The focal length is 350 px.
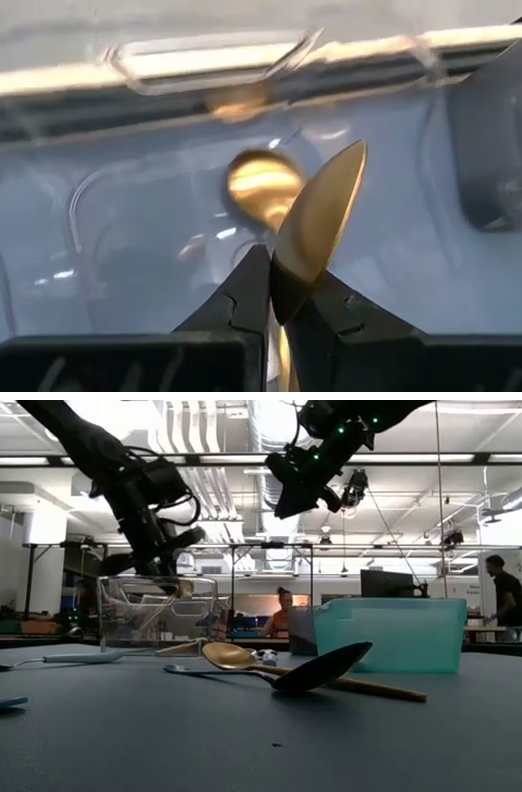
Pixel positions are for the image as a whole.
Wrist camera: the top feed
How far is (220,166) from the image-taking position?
8.28 inches

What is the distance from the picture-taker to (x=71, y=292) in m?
0.17

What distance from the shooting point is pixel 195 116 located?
0.696 ft

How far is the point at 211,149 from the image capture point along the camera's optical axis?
0.693ft

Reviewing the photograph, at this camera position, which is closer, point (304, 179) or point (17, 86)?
point (17, 86)

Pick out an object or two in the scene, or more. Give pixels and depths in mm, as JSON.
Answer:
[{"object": "gold spoon", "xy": [319, 222], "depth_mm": 73}]

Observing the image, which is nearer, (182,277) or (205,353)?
(205,353)

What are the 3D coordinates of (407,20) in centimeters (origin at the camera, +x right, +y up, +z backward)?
(12.0, 14.4, -29.5)

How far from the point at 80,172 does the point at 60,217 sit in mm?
25

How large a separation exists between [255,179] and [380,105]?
0.412ft

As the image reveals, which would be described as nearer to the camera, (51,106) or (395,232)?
(51,106)

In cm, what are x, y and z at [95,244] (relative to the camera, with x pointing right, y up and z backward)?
(-8.6, -2.5, -17.8)

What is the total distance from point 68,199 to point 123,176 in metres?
0.03

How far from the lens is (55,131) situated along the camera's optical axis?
0.18 meters

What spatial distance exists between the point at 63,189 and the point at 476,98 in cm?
28.6

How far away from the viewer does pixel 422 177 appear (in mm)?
269

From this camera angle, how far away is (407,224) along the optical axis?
25.5 centimetres

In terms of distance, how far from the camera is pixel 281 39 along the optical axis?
243mm
